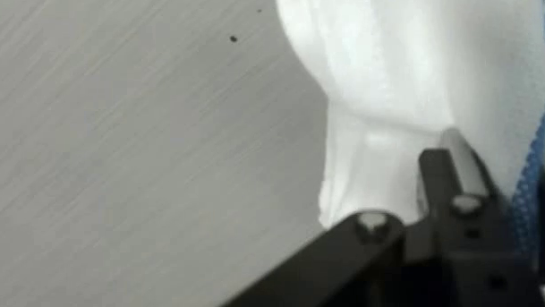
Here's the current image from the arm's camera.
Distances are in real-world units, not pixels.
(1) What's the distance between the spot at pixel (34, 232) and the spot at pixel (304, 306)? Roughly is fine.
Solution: Estimated: 42 cm.
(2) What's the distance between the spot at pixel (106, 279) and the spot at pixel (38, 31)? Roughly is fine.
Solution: Estimated: 21 cm.
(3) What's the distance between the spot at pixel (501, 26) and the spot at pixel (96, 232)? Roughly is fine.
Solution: Estimated: 40 cm.
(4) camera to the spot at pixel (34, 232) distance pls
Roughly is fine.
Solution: Roughly 49 cm from the viewpoint.
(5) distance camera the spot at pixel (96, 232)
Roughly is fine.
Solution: About 48 cm.
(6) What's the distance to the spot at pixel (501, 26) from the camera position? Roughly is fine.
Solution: 14 cm from the camera.
